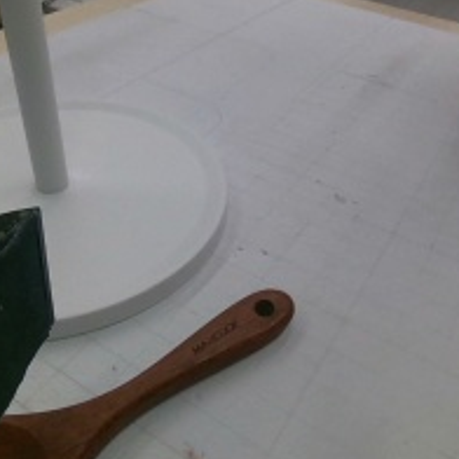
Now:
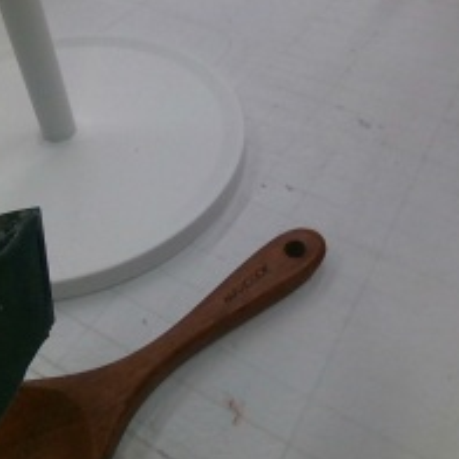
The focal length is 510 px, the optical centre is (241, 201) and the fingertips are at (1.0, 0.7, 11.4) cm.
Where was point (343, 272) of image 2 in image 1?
[309, 334]
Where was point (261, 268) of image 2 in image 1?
[230, 323]
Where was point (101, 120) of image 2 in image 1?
[93, 177]
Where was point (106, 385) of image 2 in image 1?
[70, 425]
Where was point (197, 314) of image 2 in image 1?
[166, 363]
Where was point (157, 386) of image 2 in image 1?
[120, 431]
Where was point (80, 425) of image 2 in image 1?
out of view
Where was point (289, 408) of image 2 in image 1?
out of view
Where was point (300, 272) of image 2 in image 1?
[269, 330]
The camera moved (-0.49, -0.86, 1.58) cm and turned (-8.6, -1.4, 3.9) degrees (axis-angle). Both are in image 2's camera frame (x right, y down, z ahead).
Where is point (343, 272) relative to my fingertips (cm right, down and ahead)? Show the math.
Same point in image 1: (309, 334)
Lens distortion: small
Corrected for the turn = (309, 334) rotated by (8.6, 1.4, -3.9) degrees = (326, 250)
Shift in y = 250 - 272 = -22 px
Pixels from centre = 250 - 201 = 49 px
Depth = (focal length * move down - pixels from centre * move ahead) / shift = (510 * (-0.86) - 49 * 1.58) / (-22) = (-438.6 - 77.42) / (-22) = -516.02 / (-22) = 23.5 cm
Right of the camera = (x - centre x) * depth / focal length = (343 - 241) * 23.5 / 510 = 4.7 cm
Down from the camera = (y - centre y) * depth / focal length = (272 - 201) * 23.5 / 510 = 3.3 cm
Offset = (right, down, depth) - fingertips = (4.7, 3.3, 23.5) - (1.0, 0.7, 11.4) = (3.7, 2.6, 12.1) cm
Between the fingers? no
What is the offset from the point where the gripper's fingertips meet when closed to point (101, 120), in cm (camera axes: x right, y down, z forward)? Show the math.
Same point in image 1: (93, 177)
Lens distortion: small
Corrected for the turn = (93, 177) rotated by (8.6, 1.4, -3.9) degrees = (100, 110)
Shift in y = 110 - 120 = -10 px
Pixels from centre = 110 - 201 = -91 px
Depth = (focal length * move down - pixels from centre * move ahead) / shift = (510 * (-0.86) - (-91) * 1.58) / (-10) = (-438.6 - (-143.78)) / (-10) = -294.82 / (-10) = 29.5 cm
Right of the camera = (x - centre x) * depth / focal length = (101 - 241) * 29.5 / 510 = -8.1 cm
Down from the camera = (y - centre y) * depth / focal length = (120 - 201) * 29.5 / 510 = -4.7 cm
Offset = (right, down, depth) - fingertips = (-8.1, -4.7, 29.5) - (1.0, 0.7, 11.4) = (-9.1, -5.4, 18.1) cm
Between the fingers? no
